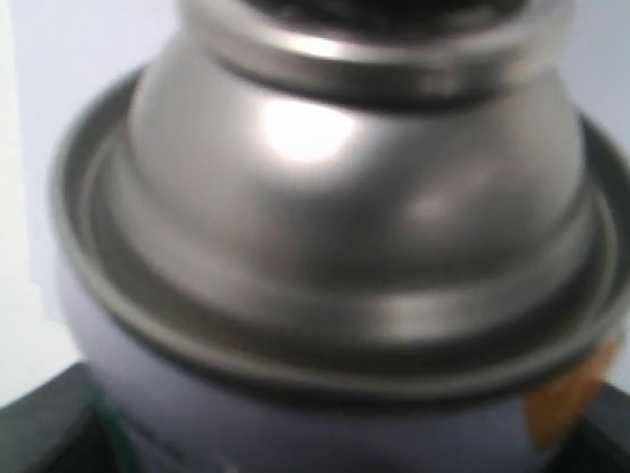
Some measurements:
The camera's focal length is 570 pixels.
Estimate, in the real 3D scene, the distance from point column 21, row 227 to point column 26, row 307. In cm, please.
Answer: The estimated distance from point column 26, row 307 to point column 21, row 227 is 4.0 cm.
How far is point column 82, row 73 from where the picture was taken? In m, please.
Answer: The distance from the camera to point column 82, row 73 is 0.174 m.
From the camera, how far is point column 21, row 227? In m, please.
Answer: The range from the camera to point column 21, row 227 is 0.218 m.
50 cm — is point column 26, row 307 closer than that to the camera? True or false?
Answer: True
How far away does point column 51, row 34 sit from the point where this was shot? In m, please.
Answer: Point column 51, row 34 has a depth from the camera of 0.172 m.
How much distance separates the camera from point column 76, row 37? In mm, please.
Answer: Point column 76, row 37 is at a depth of 169 mm.
